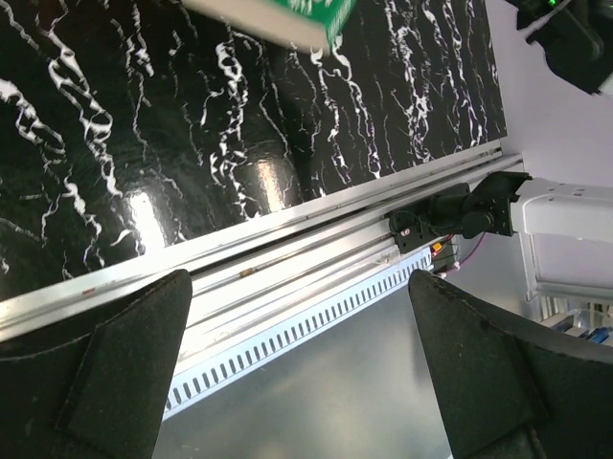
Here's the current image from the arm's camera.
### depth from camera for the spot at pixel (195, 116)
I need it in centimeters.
40.6 cm

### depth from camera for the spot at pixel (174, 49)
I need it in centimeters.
39.3 cm

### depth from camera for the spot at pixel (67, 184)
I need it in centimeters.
34.1 cm

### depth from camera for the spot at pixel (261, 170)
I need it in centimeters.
44.9 cm

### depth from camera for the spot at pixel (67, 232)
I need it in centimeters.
34.1 cm

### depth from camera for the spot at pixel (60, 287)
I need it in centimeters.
33.9 cm

